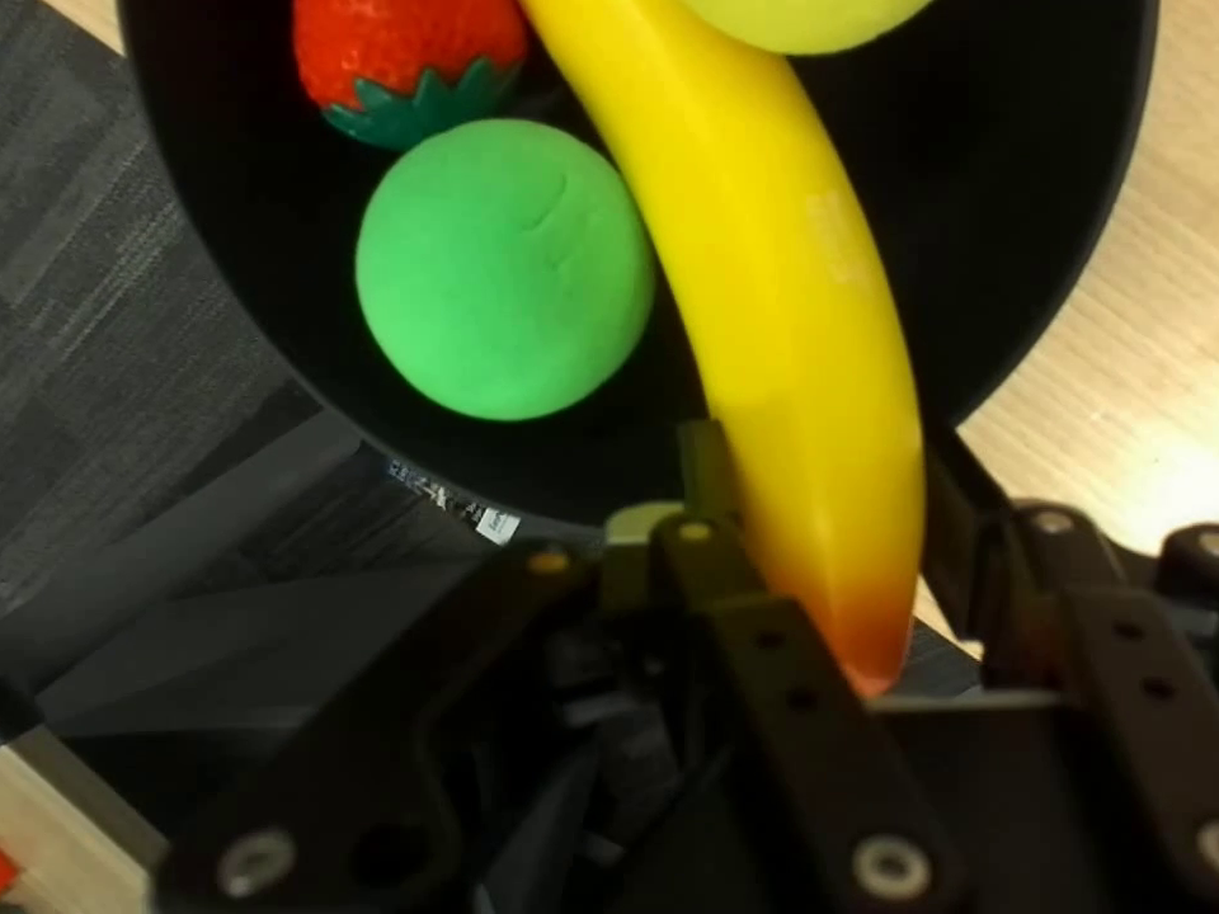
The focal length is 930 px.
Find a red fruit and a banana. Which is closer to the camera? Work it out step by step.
Red fruit: pixel (427, 36), depth ≈ 17.3 cm
Banana: pixel (699, 105), depth ≈ 14.9 cm
Depths: 14.9 < 17.3
Closer: banana
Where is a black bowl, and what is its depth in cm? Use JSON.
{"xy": [980, 109], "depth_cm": 18.2}
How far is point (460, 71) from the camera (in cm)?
18.0
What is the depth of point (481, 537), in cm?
126.6
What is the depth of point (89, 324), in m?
1.330
